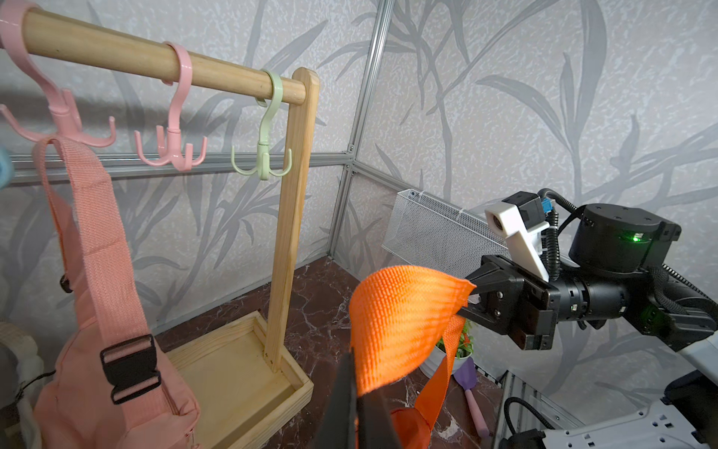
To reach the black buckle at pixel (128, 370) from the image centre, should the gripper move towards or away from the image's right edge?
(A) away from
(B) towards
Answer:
A
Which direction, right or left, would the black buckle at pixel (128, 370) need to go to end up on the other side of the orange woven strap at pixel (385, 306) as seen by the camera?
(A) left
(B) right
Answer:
B
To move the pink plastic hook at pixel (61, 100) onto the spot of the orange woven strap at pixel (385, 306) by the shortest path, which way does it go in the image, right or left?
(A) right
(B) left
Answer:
A
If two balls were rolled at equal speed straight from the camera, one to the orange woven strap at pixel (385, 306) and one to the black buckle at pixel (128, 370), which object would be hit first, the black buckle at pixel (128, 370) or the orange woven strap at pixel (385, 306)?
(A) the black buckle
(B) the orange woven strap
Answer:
B
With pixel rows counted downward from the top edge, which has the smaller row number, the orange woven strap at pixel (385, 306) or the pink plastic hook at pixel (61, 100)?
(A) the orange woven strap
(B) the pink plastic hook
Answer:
B
